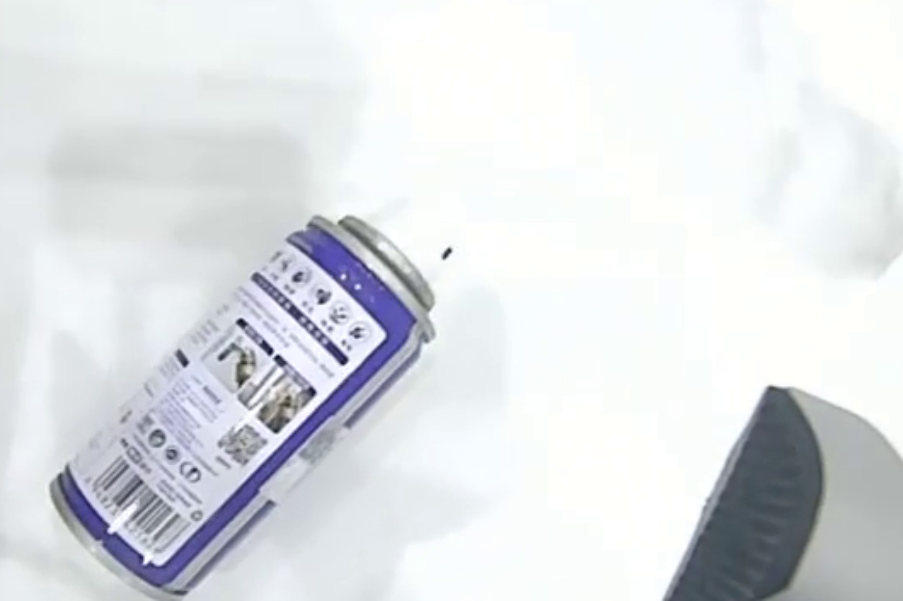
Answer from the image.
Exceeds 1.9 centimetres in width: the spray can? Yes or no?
Yes
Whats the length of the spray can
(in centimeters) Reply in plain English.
Approximately 9.7 centimetres.
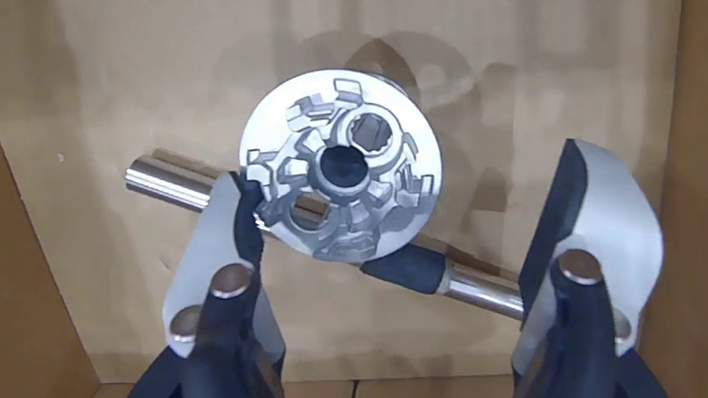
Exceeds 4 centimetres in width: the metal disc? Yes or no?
Yes
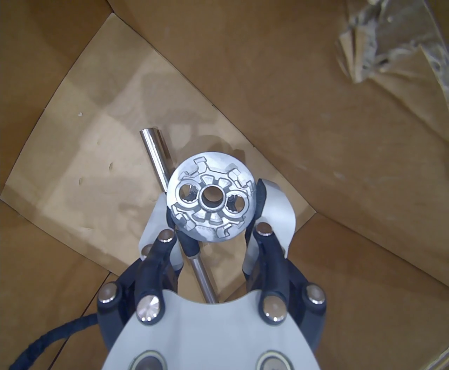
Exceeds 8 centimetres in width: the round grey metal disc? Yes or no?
No
